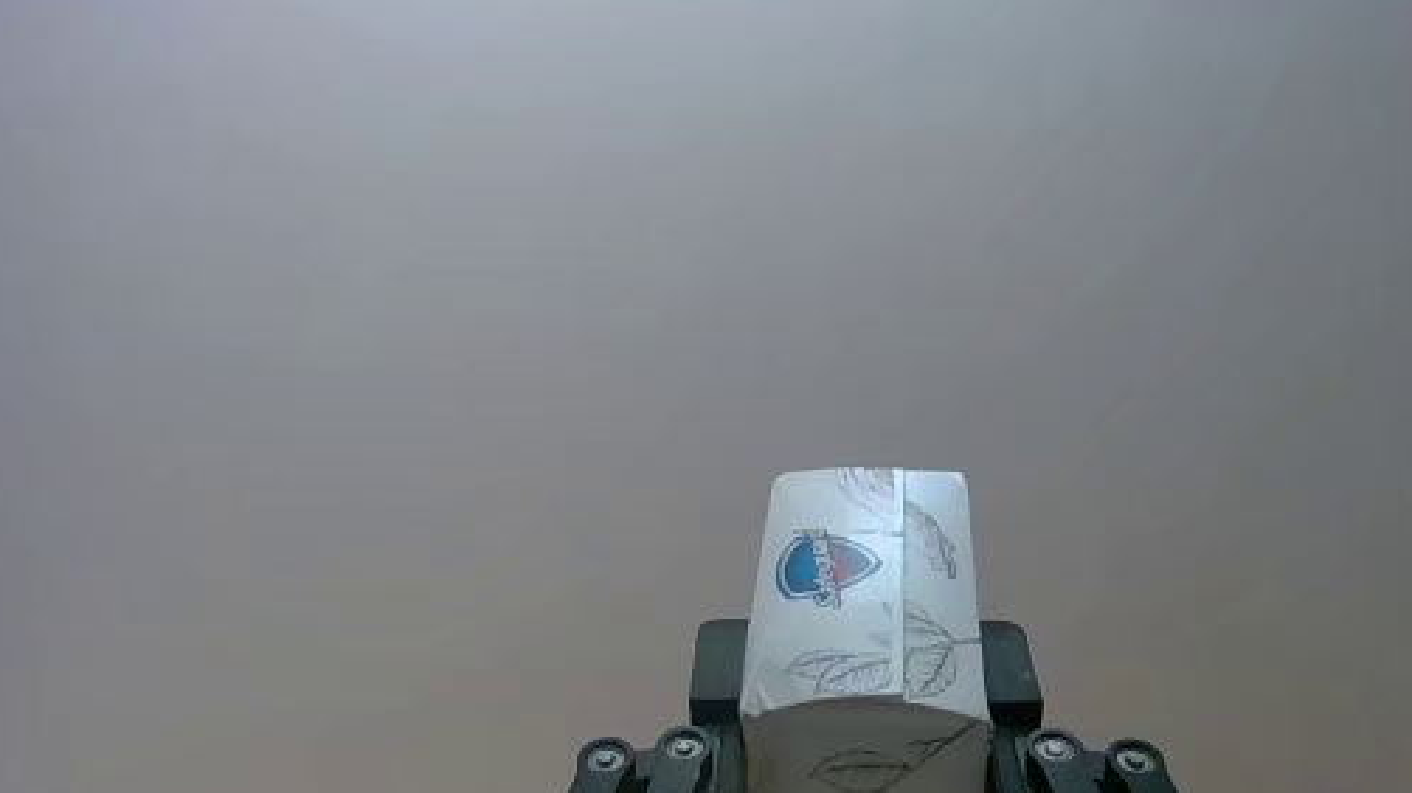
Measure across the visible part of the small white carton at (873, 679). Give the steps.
Actual size ≈ 3.3 cm
Edge pixels: (742, 684), (981, 675)
Apparent size = √((981 − 742)² + (684 − 675)²) = 239 px
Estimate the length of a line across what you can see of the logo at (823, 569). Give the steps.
Actual size ≈ 1.3 cm
Edge pixels: (780, 555), (857, 581)
Apparent size = √((857 − 780)² + (581 − 555)²) = 81 px
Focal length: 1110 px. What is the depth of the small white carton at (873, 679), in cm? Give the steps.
Distance from the camera = focal length × actual size ÷ apparent size = 1110 × 3.3 ÷ 239 = 15.3 cm
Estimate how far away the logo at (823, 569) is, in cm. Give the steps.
Distance from the camera = focal length × actual size ÷ apparent size = 1110 × 1.3 ÷ 81 = 17.8 cm
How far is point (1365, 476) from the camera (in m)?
0.409
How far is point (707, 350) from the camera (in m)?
0.477
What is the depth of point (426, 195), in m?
0.514
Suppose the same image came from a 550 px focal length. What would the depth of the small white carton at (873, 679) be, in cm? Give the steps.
Distance from the camera = focal length × actual size ÷ apparent size = 550 × 3.3 ÷ 239 = 7.6 cm
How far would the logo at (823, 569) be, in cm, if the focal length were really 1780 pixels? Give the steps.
Distance from the camera = focal length × actual size ÷ apparent size = 1780 × 1.3 ÷ 81 = 28.6 cm
